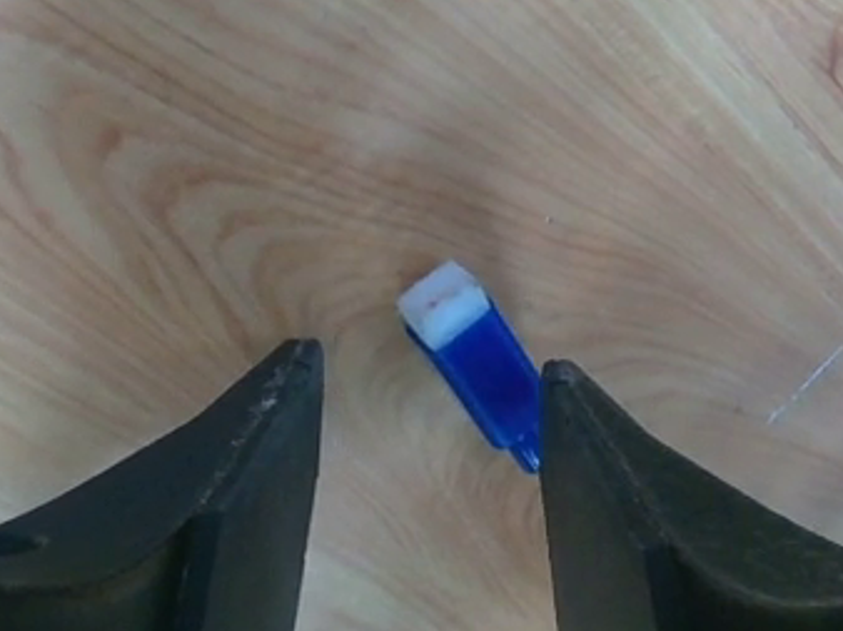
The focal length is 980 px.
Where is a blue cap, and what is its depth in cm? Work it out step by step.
Position in the image: (455, 322)
Opposite edges: (455, 392), (519, 345)
Apparent span = √((519 - 455)² + (392 - 345)²) = 79 px
True span ≈ 1.2 cm
Depth = focal length × true span / apparent span = 980 × 1.2 / 79 = 14.9 cm
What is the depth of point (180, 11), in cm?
12.8
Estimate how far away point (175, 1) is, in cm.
12.8
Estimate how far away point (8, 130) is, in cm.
12.5
